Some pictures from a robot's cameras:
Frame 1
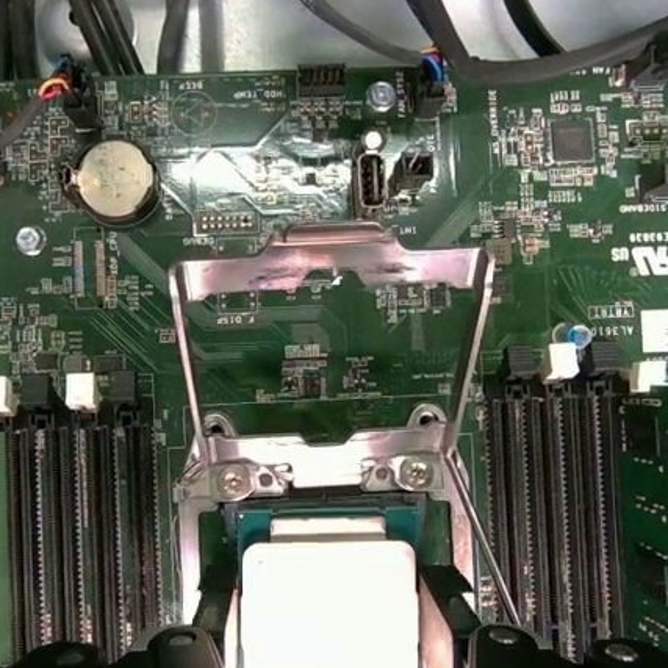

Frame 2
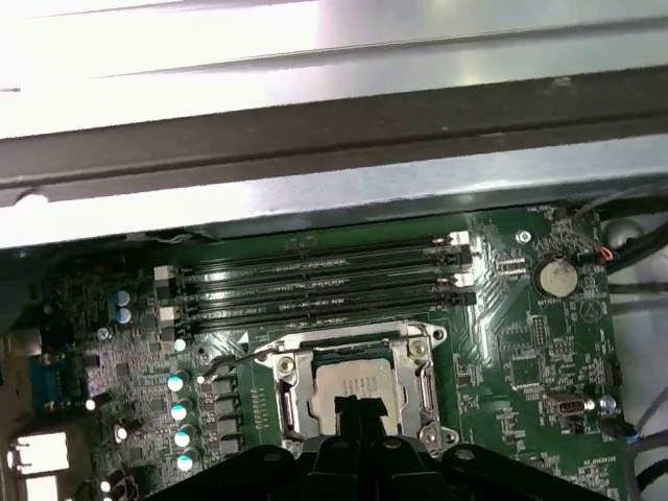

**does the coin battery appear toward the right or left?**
Right

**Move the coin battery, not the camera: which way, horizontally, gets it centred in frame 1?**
Right

